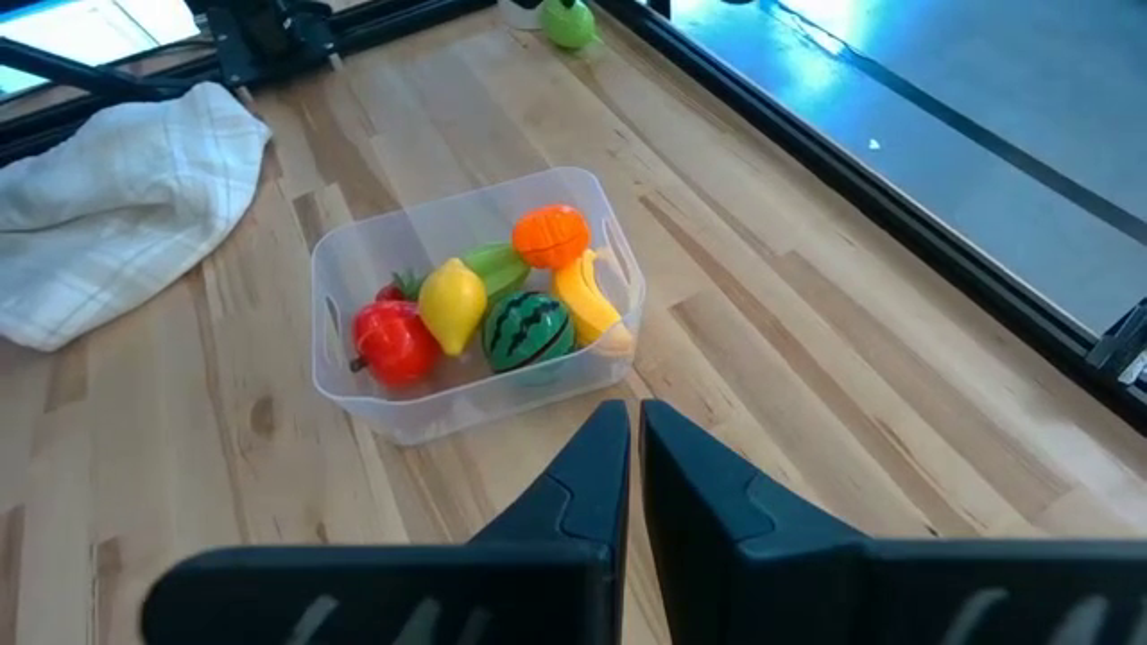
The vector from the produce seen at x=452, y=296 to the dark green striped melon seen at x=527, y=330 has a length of 5.5 cm.
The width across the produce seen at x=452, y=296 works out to 4.5 cm.
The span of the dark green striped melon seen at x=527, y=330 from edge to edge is 5.6 cm.
